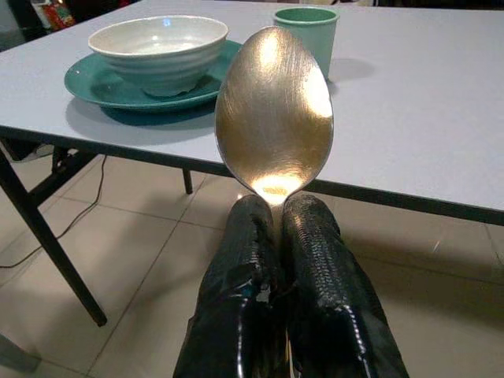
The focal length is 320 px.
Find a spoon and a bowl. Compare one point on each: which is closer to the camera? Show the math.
Spoon: pixel (273, 108), depth ≈ 11.2 cm
Bowl: pixel (167, 59), depth ≈ 30.8 cm
Comparison: 11.2 < 30.8
Closer to the camera: spoon
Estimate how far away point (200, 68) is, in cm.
34.3
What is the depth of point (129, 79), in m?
0.33
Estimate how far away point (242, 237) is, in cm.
7.1
